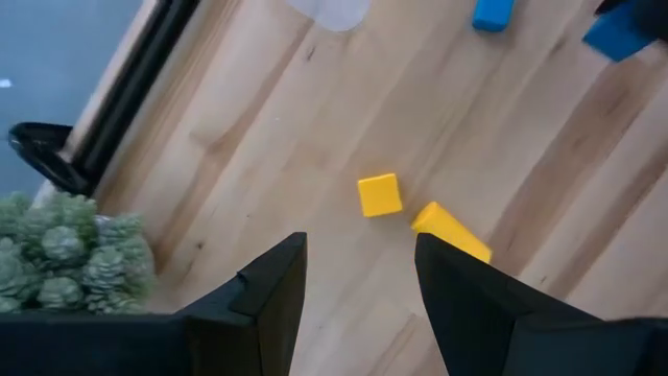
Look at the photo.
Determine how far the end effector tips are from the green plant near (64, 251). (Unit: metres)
0.207
